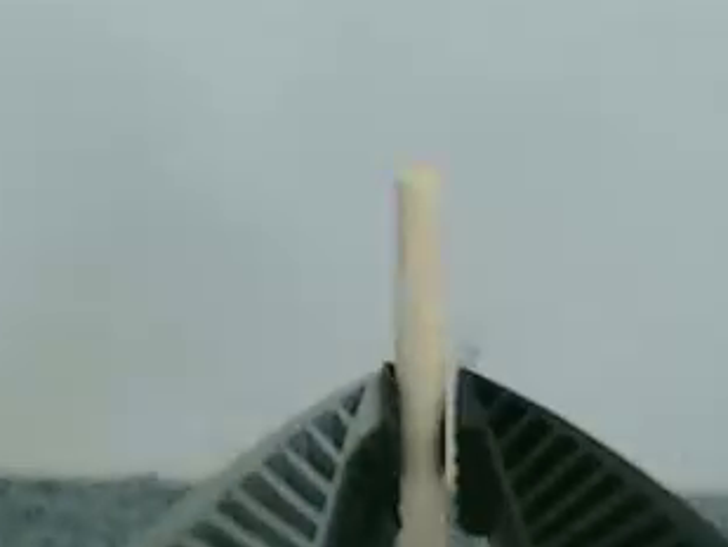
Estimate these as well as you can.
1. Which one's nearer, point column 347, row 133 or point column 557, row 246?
Point column 347, row 133.
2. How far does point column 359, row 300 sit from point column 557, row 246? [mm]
About 89mm.
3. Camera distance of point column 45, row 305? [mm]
About 398mm.
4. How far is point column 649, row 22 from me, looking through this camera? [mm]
About 387mm.
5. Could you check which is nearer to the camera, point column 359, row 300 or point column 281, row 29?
Point column 281, row 29.
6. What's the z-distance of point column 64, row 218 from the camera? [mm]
About 375mm.
